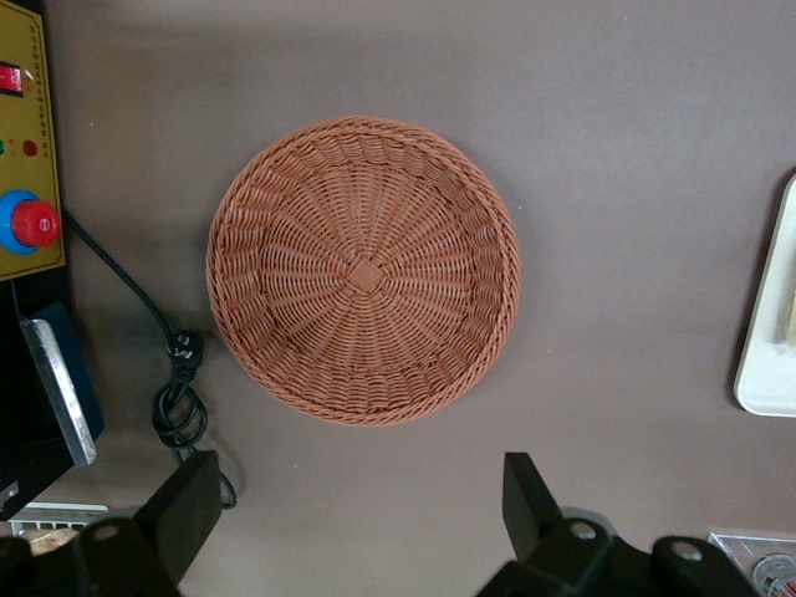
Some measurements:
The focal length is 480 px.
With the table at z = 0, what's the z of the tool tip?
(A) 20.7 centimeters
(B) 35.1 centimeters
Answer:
B
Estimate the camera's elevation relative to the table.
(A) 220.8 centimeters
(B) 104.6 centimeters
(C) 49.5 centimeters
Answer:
C
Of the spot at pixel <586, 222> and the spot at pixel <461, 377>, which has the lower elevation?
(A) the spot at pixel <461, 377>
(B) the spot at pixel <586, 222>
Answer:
B
